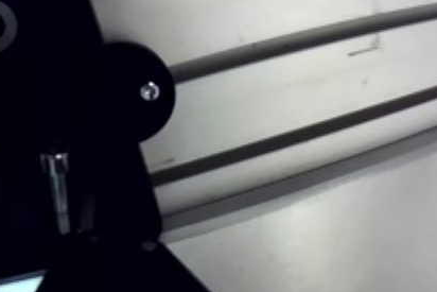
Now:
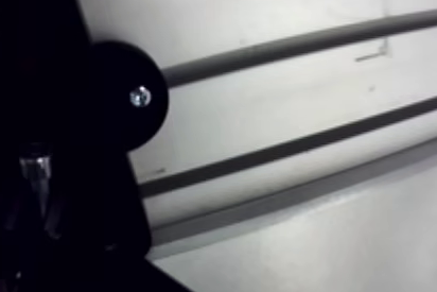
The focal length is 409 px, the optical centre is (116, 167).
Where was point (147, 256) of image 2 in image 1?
[159, 240]
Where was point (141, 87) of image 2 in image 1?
[150, 83]
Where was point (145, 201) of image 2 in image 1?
[156, 189]
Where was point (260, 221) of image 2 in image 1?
[263, 207]
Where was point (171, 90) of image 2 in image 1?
[177, 86]
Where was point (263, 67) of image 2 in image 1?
[262, 63]
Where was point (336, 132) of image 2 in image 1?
[333, 123]
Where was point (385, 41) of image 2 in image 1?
[377, 37]
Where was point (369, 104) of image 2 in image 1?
[364, 96]
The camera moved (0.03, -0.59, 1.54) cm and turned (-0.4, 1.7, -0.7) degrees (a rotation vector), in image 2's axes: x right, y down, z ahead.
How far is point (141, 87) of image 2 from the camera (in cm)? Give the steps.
Same point in image 1: (150, 83)
Lens distortion: small
Without the rotation = (150, 83) rotated by (0.4, -1.7, 0.7) degrees = (139, 81)
Shift in y = 81 − 87 = -6 px, too small to triangulate
Estimated depth ≈ 15.1 cm
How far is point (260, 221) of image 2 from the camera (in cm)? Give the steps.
Same point in image 1: (263, 207)
Lens distortion: too large to triangulate
Estimated depth ≈ 19.3 cm
